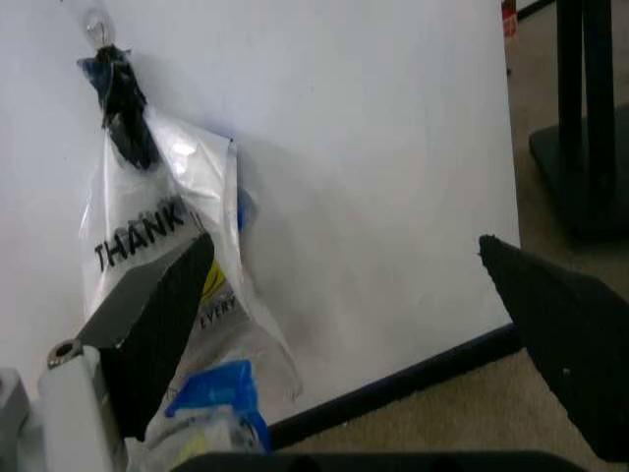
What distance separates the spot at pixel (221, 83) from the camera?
44.3cm
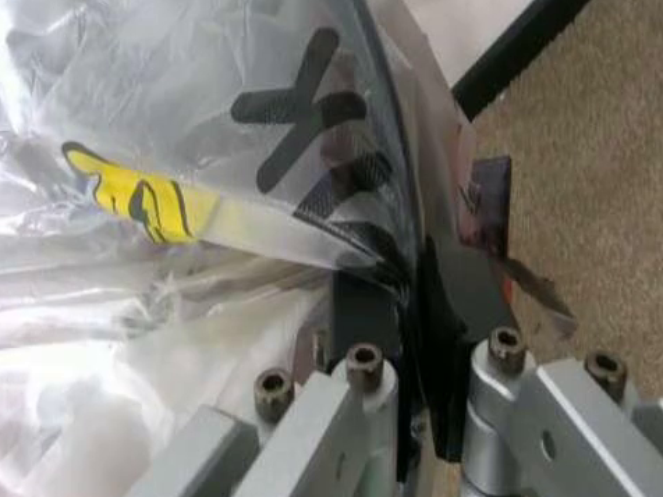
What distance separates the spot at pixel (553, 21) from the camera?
44.1cm
